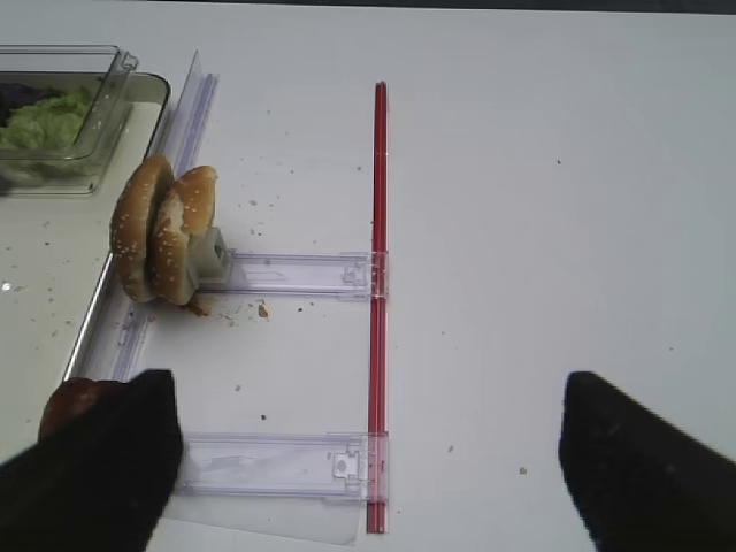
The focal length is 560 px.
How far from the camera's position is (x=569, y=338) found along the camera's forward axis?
38.3 cm

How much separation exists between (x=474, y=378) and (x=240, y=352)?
0.154m

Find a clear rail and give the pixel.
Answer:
[303,274]

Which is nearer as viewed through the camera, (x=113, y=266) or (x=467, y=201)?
(x=113, y=266)

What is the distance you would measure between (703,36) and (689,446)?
2.163ft

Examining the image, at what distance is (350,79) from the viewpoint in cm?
54.9

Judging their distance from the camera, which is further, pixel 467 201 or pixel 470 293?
pixel 467 201

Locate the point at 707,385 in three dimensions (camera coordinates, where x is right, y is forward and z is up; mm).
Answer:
(217, 364, -82)

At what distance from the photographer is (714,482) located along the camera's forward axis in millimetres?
77

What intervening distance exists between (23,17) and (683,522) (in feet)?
2.386

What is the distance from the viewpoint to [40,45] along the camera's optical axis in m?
0.525

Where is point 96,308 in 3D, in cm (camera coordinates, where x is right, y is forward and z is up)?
(-18.3, 37.6, -3.3)

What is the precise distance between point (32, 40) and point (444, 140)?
43.2cm

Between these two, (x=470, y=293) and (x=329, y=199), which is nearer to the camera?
(x=470, y=293)

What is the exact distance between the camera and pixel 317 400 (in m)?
0.353

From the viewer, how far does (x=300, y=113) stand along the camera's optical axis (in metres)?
0.518

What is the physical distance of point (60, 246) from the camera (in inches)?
16.56

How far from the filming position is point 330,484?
323 millimetres
